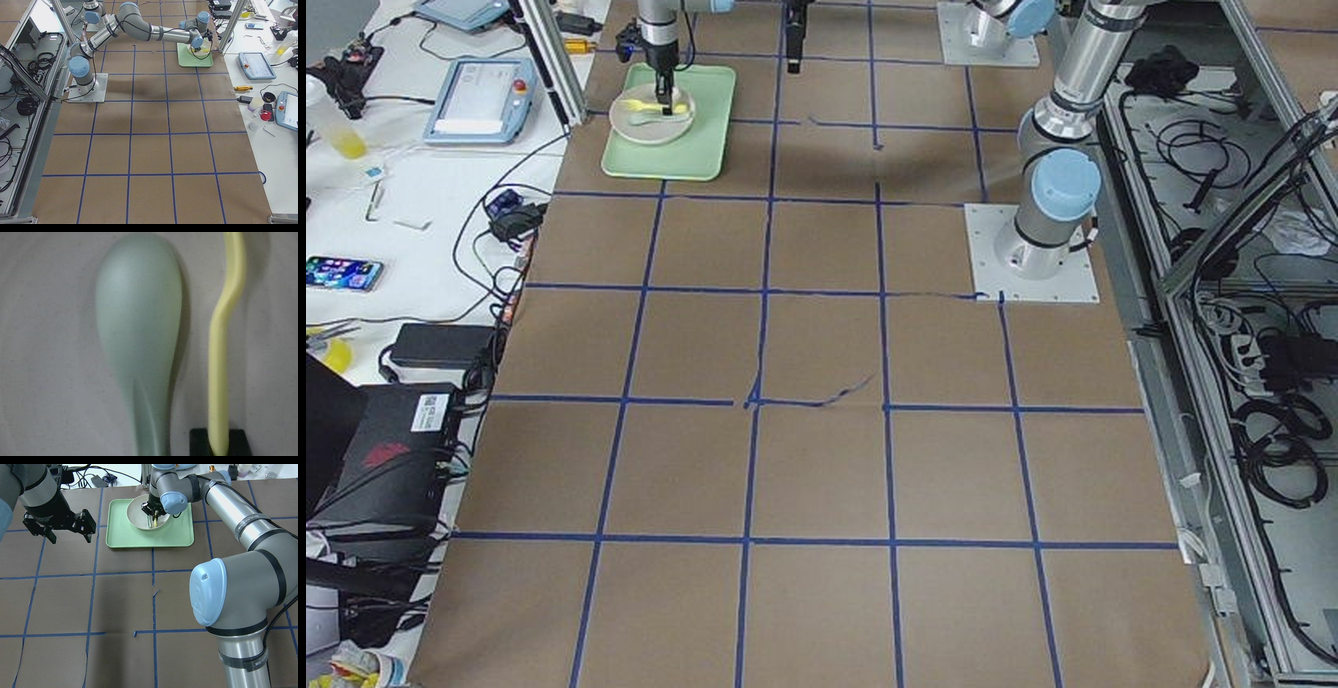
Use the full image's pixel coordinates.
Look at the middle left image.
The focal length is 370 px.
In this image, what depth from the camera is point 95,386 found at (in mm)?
166

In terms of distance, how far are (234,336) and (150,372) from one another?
0.124 feet

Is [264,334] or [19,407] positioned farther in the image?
[19,407]

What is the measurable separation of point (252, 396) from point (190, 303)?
4.7 centimetres

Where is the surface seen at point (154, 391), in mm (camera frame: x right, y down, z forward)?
(2, 19, 150)

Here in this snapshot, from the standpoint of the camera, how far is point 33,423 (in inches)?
6.74

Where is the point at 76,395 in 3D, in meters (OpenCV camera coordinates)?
(-0.032, 0.023, 0.168)

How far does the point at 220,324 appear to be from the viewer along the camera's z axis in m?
0.146

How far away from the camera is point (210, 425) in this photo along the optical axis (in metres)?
0.146

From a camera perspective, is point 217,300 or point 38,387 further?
point 38,387

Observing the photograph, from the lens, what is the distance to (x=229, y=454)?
14.1 cm

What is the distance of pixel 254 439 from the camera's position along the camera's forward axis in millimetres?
153

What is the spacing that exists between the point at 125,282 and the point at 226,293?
41 millimetres

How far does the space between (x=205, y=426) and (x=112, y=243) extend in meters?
0.088

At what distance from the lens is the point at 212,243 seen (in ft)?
0.479

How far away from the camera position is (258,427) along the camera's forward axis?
153 mm

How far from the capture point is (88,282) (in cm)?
16.0

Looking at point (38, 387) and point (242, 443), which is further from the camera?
point (38, 387)

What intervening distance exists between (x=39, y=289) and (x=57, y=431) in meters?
0.063

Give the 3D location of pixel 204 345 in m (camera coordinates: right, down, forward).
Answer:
(0.023, 0.001, 0.153)
